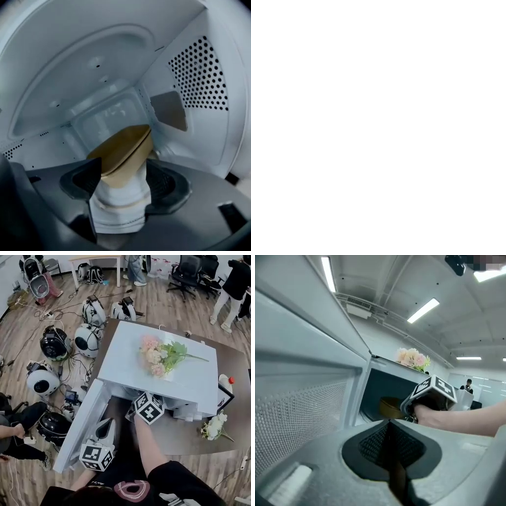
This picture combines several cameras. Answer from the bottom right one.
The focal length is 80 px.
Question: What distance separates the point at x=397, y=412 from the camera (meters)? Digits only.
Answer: 0.31

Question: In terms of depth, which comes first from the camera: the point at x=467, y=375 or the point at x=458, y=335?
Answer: point at x=458, y=335

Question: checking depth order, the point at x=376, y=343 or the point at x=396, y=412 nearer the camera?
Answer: point at x=396, y=412

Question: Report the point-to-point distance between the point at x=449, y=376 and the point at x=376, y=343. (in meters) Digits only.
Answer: 4.93

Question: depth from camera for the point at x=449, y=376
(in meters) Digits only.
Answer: 4.25

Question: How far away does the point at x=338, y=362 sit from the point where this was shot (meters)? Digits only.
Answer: 0.07

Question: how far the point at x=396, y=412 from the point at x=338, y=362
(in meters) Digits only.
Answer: 0.30

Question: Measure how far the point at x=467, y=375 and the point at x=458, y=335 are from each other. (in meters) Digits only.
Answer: 2.30

